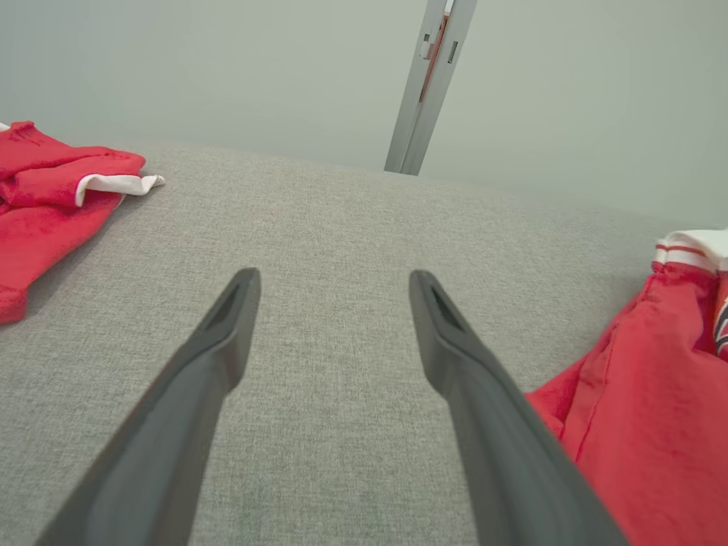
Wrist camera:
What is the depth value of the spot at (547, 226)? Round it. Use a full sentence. The z-distance from the camera to the spot at (547, 226) is 41 centimetres.
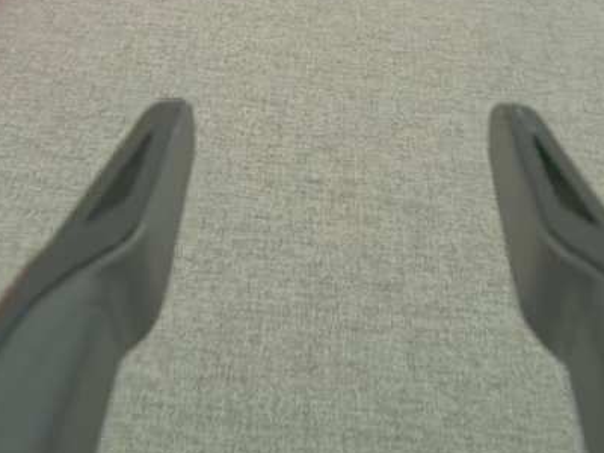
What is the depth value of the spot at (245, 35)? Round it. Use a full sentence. The z-distance from the camera to the spot at (245, 35) is 29 centimetres.
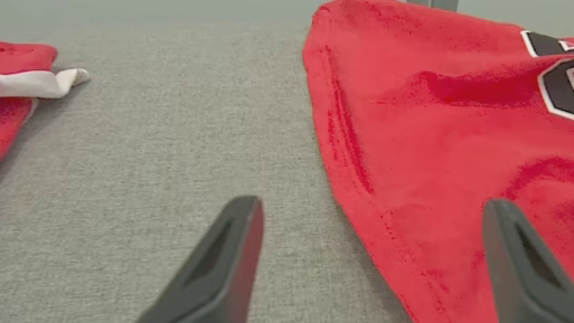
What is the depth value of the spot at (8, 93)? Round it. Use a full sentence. The z-distance from the camera to the spot at (8, 93) is 30 centimetres.
